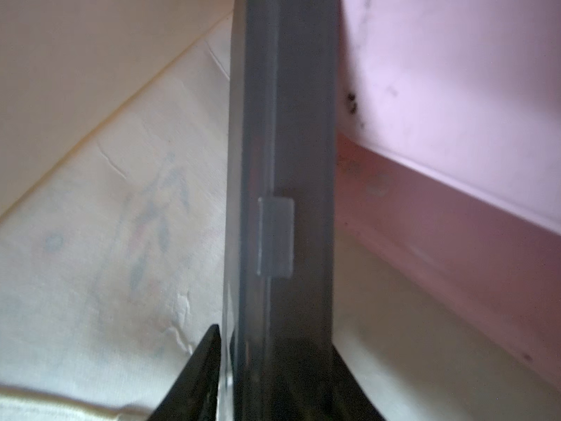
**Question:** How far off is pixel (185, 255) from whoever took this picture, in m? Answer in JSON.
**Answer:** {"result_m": 0.11}

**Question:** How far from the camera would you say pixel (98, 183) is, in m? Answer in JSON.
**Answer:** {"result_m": 0.10}

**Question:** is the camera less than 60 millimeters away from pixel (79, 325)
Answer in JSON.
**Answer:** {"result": false}

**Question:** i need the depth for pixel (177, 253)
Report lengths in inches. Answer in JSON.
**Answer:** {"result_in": 4}

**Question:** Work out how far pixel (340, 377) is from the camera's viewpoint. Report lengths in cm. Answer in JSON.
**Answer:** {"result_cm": 7}

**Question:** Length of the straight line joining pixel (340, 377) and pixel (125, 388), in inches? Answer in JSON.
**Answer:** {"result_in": 4}

